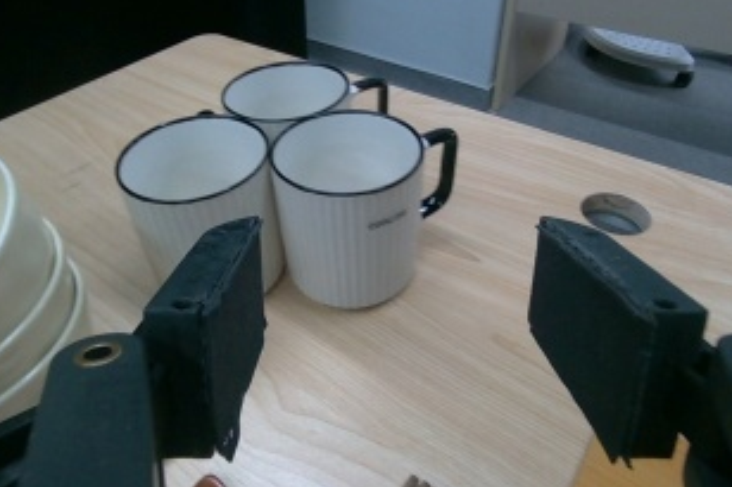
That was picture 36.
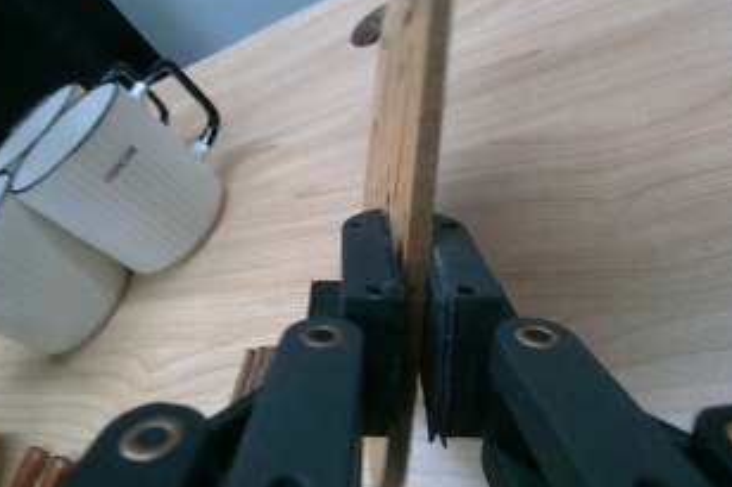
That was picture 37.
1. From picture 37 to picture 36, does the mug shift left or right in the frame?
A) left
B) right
B) right
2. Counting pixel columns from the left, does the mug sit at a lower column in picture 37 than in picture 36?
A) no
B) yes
B) yes
